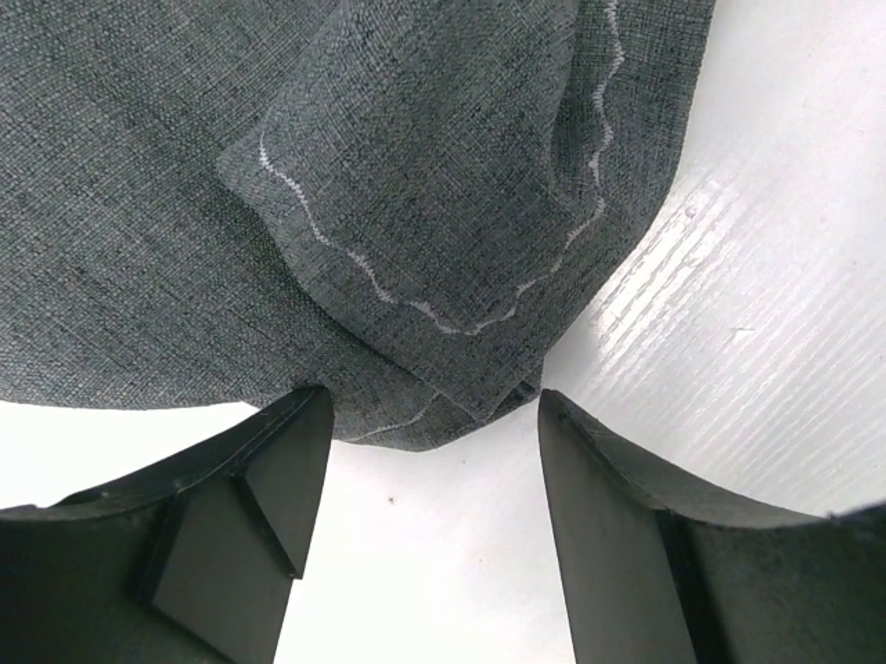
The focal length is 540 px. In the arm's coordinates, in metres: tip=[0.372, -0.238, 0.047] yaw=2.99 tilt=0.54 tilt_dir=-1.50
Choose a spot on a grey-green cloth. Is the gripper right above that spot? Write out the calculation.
Grey-green cloth: at (367, 199)
Spot straight below the gripper: (431, 397)
Offset right in the image ≈ -0.013 m
Offset up in the image ≈ 0.056 m
Image right, in the arm's axes = (cos(yaw), sin(yaw)) = (cos(2.99), sin(2.99)) = (-0.989, 0.151)
Image up, in the arm's axes = (-sin(yaw), cos(yaw)) = (-0.151, -0.989)
Move = offset right × image right + offset up × image up = -0.013 × (-0.989, 0.151) + 0.056 × (-0.151, -0.989) = (0.004, -0.057) m
Goal = tip + move = (0.372, -0.238) + (0.004, -0.057) = (0.376, -0.295) m
Length of the move = √(0.004² + (-0.057)²) = 0.057 m
Lined up (within 0.02 m)? 0.057 ≥ 0.02, so no
